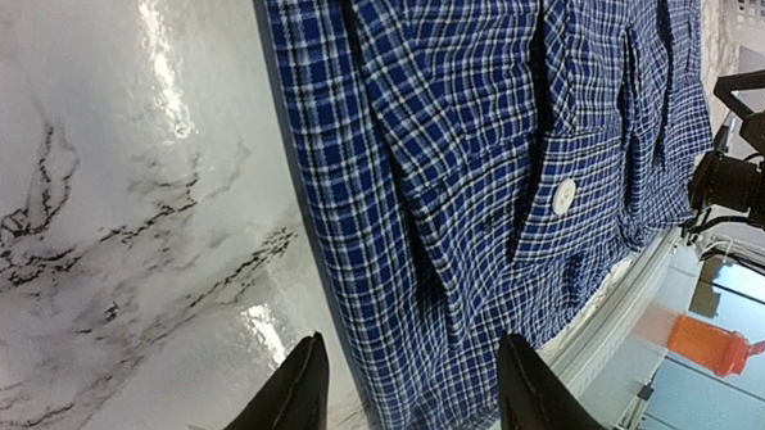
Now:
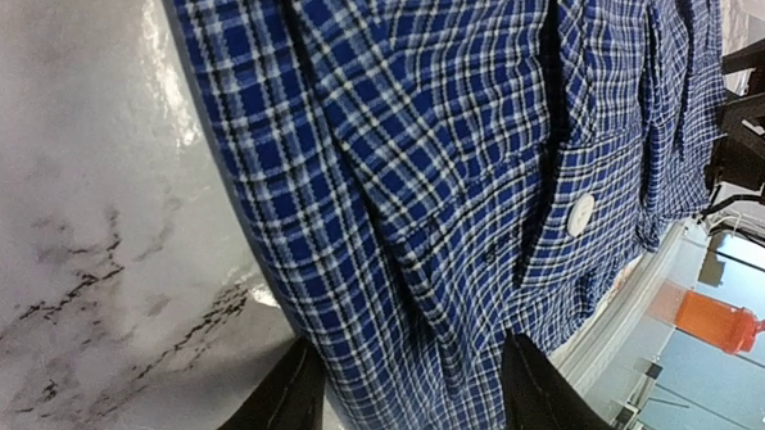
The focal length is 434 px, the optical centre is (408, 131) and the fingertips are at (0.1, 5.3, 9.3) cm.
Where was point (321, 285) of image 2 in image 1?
[352, 225]
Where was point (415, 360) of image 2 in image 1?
[420, 317]
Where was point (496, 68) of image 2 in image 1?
[494, 70]
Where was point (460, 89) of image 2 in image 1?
[465, 84]
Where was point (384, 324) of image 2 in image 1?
[398, 271]
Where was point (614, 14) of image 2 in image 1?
[594, 32]
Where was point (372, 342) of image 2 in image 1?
[387, 284]
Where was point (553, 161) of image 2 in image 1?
[540, 147]
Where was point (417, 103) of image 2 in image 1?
[433, 89]
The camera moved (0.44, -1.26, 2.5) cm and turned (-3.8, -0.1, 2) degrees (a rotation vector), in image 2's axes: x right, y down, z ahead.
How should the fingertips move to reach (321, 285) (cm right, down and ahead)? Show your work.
In image 1: (352, 225)
Lens distortion: small
Without the rotation = (352, 225) rotated by (3.8, 0.1, -2) degrees = (356, 197)
Parallax in y = 197 - 285 = -88 px
Pixels from centre = 197 - 131 = 66 px
Depth = (focal length * move down - pixels from centre * move ahead) / parallax = (434 * (-1.26) - 66 * 2.5) / (-88) = (-546.84 - 165) / (-88) = -711.84 / (-88) = 8.1 cm
Right of the camera: about -1.7 cm
Down from the camera: about 3.0 cm
Offset = (right, down, depth) - fingertips = (-1.7, 3.0, 8.1) - (0.1, 5.3, 9.3) = (-1.8, -2.3, -1.2) cm
Would the fingertips close on that exact spot? no
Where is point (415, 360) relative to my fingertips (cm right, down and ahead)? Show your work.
In image 1: (420, 317)
Lens distortion: too large to triangulate
Estimated depth: about 10.5 cm
Right of the camera: about 0.2 cm
Down from the camera: about 6.1 cm
Offset = (right, down, depth) - fingertips = (0.2, 6.1, 10.5) - (0.1, 5.3, 9.3) = (0.1, 0.8, 1.2) cm
Would the fingertips close on that exact spot? maybe
